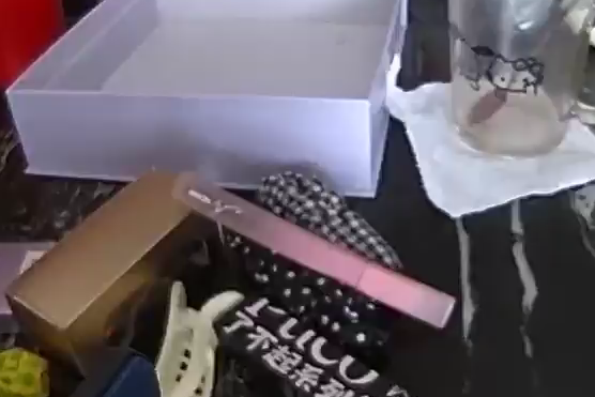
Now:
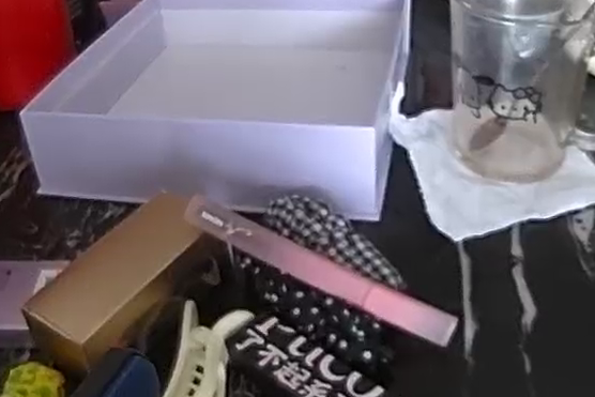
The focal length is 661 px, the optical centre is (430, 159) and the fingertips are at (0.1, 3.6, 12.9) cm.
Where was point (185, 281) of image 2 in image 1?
[173, 262]
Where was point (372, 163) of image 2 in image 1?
[368, 137]
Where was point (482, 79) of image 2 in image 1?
[480, 50]
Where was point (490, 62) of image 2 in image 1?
[490, 34]
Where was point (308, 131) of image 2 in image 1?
[304, 105]
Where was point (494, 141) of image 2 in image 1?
[494, 115]
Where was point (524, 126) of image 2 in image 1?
[525, 99]
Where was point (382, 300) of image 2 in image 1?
[377, 280]
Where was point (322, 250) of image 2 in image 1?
[315, 228]
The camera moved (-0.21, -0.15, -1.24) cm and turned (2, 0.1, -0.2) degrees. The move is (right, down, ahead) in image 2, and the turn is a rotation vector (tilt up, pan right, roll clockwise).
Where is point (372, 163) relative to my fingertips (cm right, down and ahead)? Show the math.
Match in image 1: (368, 137)
Lens distortion: small
Without the rotation = (368, 137) rotated by (-2, -0.1, 0.2) degrees = (367, 160)
Parallax in x = 367 - 372 = -5 px, too small to triangulate
Depth ≈ 34.6 cm
Right of the camera = (x - centre x) * depth / focal length = (372 - 430) * 34.6 / 661 = -3.0 cm
Down from the camera = (y - centre y) * depth / focal length = (163 - 159) * 34.6 / 661 = 0.2 cm
From the fingertips = (right, down, depth) - fingertips = (-3.0, 0.2, 34.6) - (0.1, 3.6, 12.9) = (-3.1, -3.4, 21.7) cm
Would the fingertips close on that exact spot? no
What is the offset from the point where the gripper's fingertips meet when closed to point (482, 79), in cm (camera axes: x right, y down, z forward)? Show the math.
Match in image 1: (480, 50)
Lens distortion: small
Without the rotation = (480, 50) rotated by (-2, -0.1, 0.2) degrees = (479, 74)
Parallax in y = 74 - 79 = -5 px, too small to triangulate
Depth ≈ 35.8 cm
Right of the camera = (x - centre x) * depth / focal length = (482 - 430) * 35.8 / 661 = 2.8 cm
Down from the camera = (y - centre y) * depth / focal length = (79 - 159) * 35.8 / 661 = -4.3 cm
From the fingertips = (right, down, depth) - fingertips = (2.8, -4.3, 35.8) - (0.1, 3.6, 12.9) = (2.7, -7.9, 22.9) cm
Would the fingertips close on that exact spot? no
